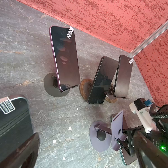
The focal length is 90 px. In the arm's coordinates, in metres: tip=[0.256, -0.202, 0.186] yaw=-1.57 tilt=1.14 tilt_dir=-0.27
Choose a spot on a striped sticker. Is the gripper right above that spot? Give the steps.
Striped sticker: pixel (7, 107)
Spot straight below the gripper: (46, 146)
Gap right in the picture ≈ -0.077 m
Gap up in the picture ≈ 0.029 m
Picture right, in the arm's axes = (cos(yaw), sin(yaw)) = (cos(-1.57), sin(-1.57)) = (0.001, -1.000)
Picture up, in the arm's axes = (-sin(yaw), cos(yaw)) = (1.000, 0.001)
Move = gap right × picture right + gap up × picture up = -0.077 × (0.001, -1.000) + 0.029 × (1.000, 0.001) = (0.029, 0.077) m
Target = tip + move = (0.256, -0.202) + (0.029, 0.077) = (0.285, -0.125) m
Distance to move = √(0.029² + 0.077²) = 0.082 m
Lined up (within 0.02 m)? 0.082 ≥ 0.02, so no
